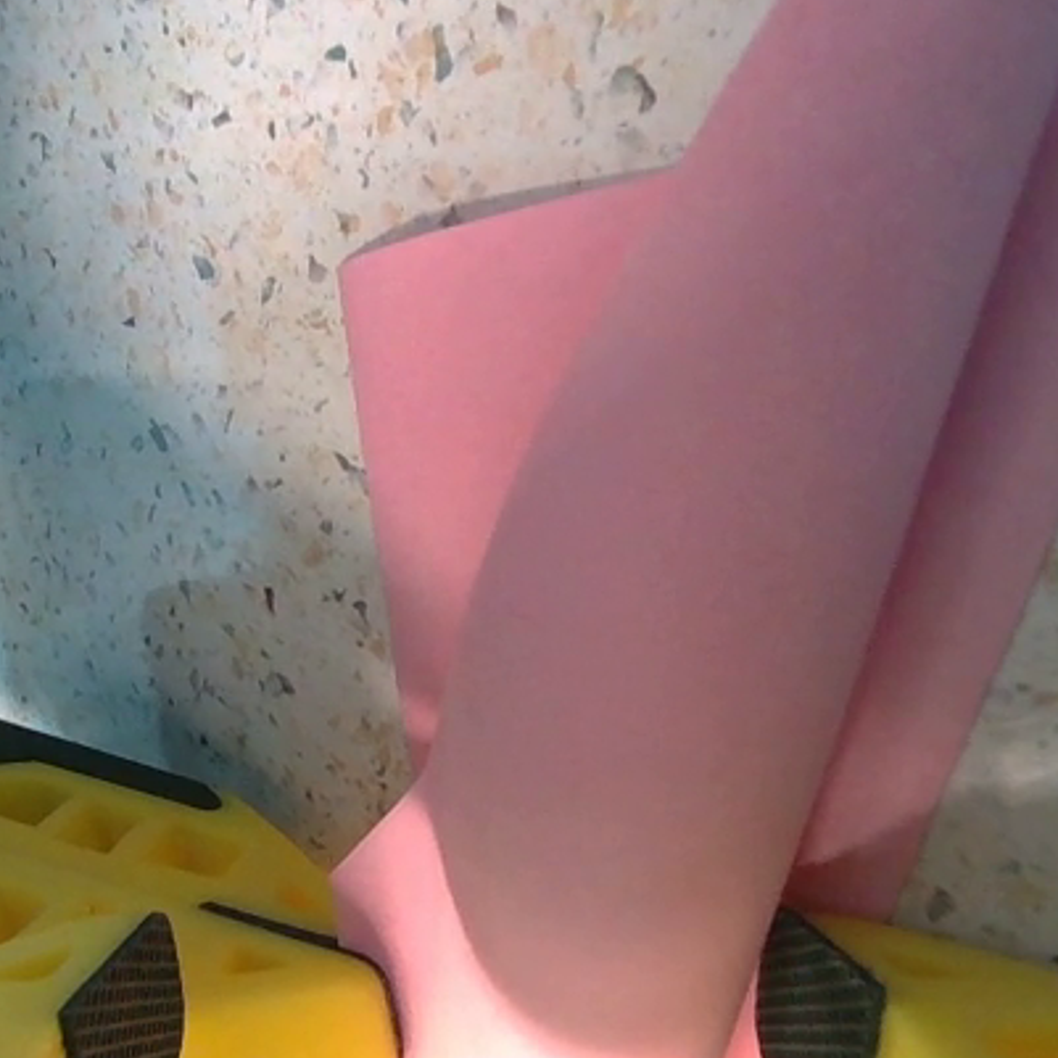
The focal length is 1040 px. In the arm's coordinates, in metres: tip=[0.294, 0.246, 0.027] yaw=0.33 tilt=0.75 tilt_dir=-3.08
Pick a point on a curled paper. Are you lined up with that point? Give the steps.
Curled paper: at (798, 465)
Going straight down, the gripper lands at: (513, 935)
Gap right in the image: about 0.023 m
Gap up in the image: about 0.047 m
Image right, in the arm's axes = (cos(yaw), sin(yaw)) = (cos(0.33), sin(0.33)) = (0.946, 0.324)
Image up, in the arm's axes = (-sin(yaw), cos(yaw)) = (-0.324, 0.946)
Move = gap right * image right + gap up * image up = 0.023 * (0.946, 0.324) + 0.047 * (-0.324, 0.946) = (0.007, 0.052) m
Target = tip + move = (0.294, 0.246) + (0.007, 0.052) = (0.301, 0.298) m
Length of the move = sqrt(0.007^2 + 0.052^2) = 0.052 m
Lined up (within 0.02 m)? 0.052 >= 0.02, so no
